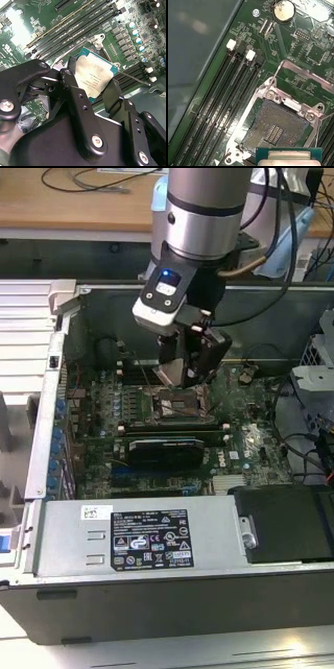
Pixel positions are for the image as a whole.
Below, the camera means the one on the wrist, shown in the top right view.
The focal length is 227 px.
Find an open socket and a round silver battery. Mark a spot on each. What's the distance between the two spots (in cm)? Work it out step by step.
Open socket: at (279, 126), depth ~ 23.1 cm
Round silver battery: at (283, 10), depth ~ 22.0 cm
Difference across the image ~ 11.5 cm
Depth difference = 23.1 - 22.0 = 1.1 cm
Total distance = sqrt(difference across the image**2 + depth difference**2) = sqrt(11.5**2 + 1.1**2) = 11.6 cm
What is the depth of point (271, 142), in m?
0.234
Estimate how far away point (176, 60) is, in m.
0.161
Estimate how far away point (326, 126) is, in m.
0.234
